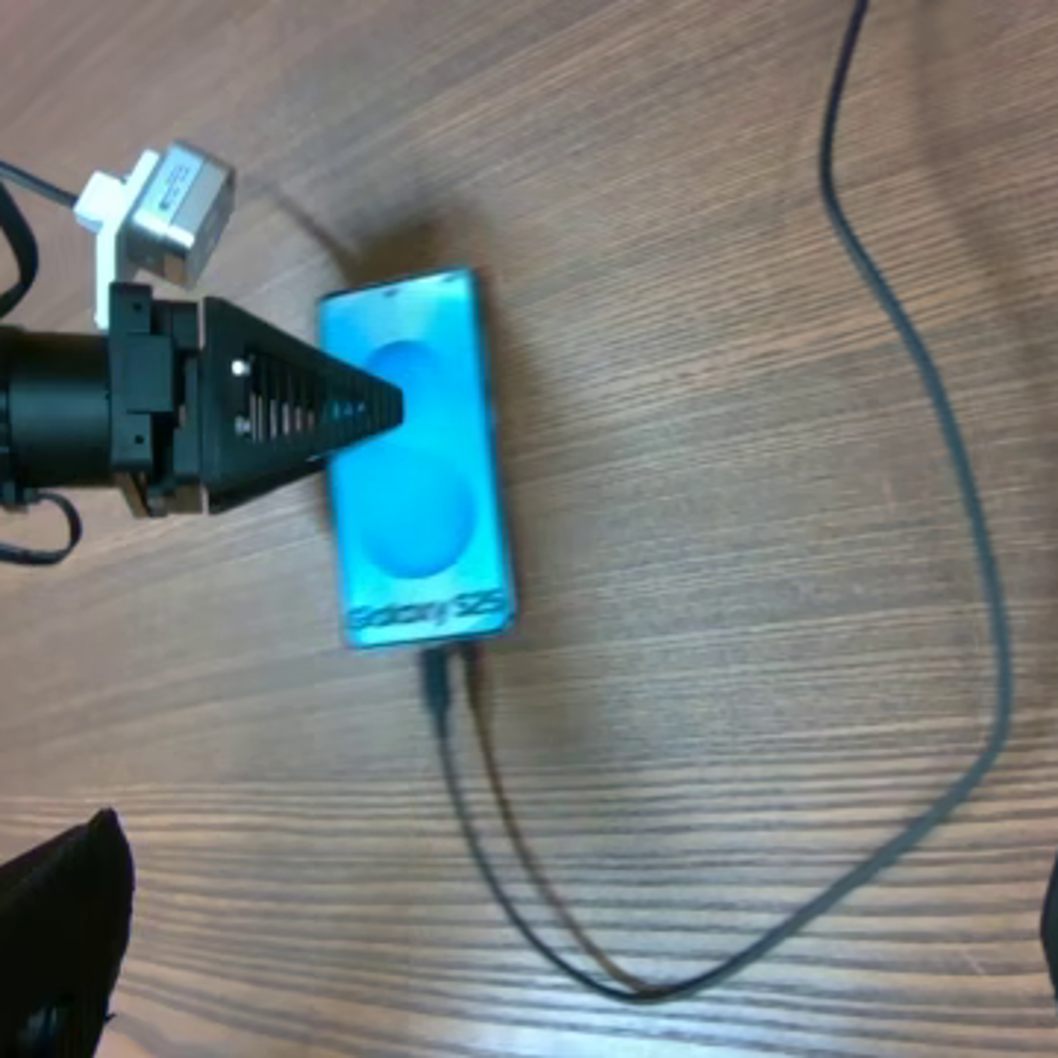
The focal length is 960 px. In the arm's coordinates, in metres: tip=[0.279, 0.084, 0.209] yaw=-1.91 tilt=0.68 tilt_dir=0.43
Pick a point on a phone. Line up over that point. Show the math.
Phone: pixel (424, 556)
Spot straight below the gripper: (948, 671)
Offset right in the picture ≈ -0.188 m
Offset up in the picture ≈ 0.034 m
Picture right, in the arm's axes = (cos(yaw), sin(yaw)) = (cos(-1.91), sin(-1.91)) = (-0.333, -0.943)
Picture up, in the arm's axes = (-sin(yaw), cos(yaw)) = (0.943, -0.333)
Move = offset right × picture right + offset up × picture up = -0.188 × (-0.333, -0.943) + 0.034 × (0.943, -0.333) = (0.095, 0.166) m
Goal = tip + move = (0.279, 0.084) + (0.095, 0.166) = (0.374, 0.250) m
Distance to move = √(0.095² + 0.166²) = 0.191 m
Lined up to begin with (within 0.02 m)? 0.191 ≥ 0.02, so no
